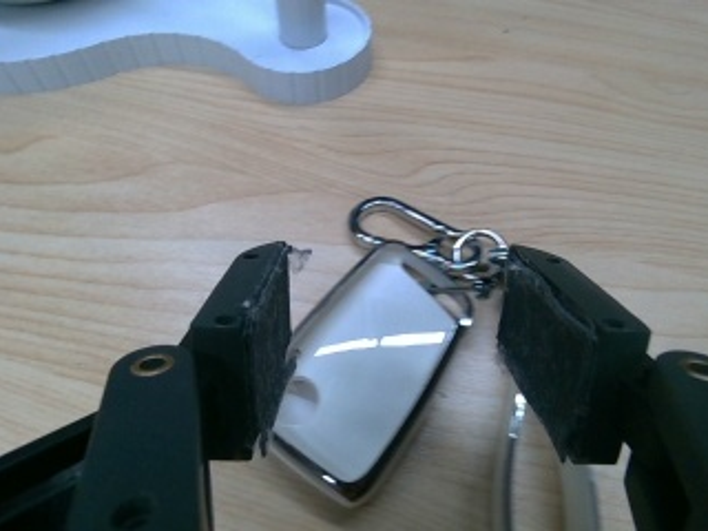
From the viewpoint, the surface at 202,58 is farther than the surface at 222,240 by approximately 0.048 meters.
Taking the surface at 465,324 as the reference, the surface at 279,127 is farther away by 0.062 meters.
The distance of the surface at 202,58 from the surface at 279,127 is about 0.055 meters.
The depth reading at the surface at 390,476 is 0.124 meters.
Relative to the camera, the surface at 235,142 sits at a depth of 0.189 meters.
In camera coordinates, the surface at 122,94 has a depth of 0.206 meters.
